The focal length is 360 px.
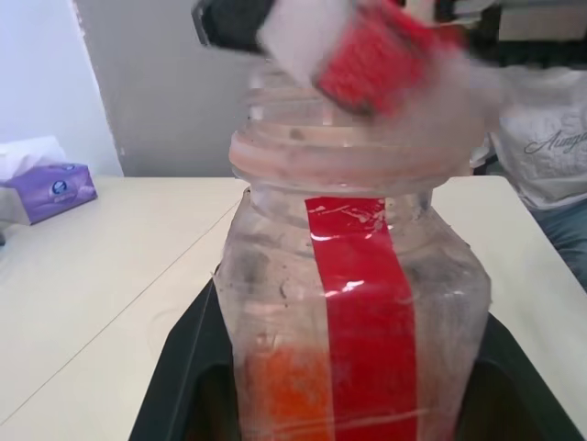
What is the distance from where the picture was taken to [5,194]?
1.721 ft

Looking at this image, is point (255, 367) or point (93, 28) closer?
point (255, 367)

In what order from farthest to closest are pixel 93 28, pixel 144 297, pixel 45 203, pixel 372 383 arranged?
pixel 93 28 → pixel 45 203 → pixel 144 297 → pixel 372 383

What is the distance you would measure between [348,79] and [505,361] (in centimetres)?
5.6

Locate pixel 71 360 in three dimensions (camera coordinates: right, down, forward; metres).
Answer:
(-0.177, 0.109, 0.284)

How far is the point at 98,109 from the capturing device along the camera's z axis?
776 mm

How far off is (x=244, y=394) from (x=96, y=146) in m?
0.845

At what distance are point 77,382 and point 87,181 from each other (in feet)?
1.428

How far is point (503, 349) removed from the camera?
0.063 meters

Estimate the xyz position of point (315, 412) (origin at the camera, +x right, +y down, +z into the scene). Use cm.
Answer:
(0.4, 3.2, 6.0)

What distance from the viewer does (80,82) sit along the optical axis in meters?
0.731

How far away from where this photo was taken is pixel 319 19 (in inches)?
2.67

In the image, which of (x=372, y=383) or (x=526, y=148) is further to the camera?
(x=526, y=148)

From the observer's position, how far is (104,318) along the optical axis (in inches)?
12.95

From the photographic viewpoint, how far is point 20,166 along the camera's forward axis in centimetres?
55.3

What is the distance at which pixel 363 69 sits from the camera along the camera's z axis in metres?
0.063

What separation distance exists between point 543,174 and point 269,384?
1013 millimetres

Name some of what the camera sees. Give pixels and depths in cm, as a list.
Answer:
- drink (285,391): 6.0 cm
